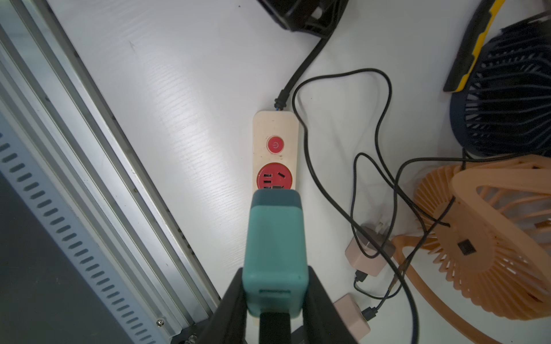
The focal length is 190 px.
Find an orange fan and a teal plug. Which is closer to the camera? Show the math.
Orange fan: at (492, 257), depth ≈ 17.0 cm
Teal plug: at (276, 265), depth ≈ 7.4 cm
Depths: 7.4 < 17.0
Closer: teal plug
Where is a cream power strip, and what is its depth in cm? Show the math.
Location: (274, 124)
Opposite edges: (253, 150), (297, 150)
Apparent size = 297 − 253 = 44 px
True size ≈ 4.5 cm
Distance = focal length × true size ÷ apparent size = 190 × 4.5 ÷ 44 = 19.4 cm
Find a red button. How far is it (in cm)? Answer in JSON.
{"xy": [276, 141], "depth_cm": 19.5}
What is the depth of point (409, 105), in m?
0.22
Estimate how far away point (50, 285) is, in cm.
24.4
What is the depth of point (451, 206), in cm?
18.9
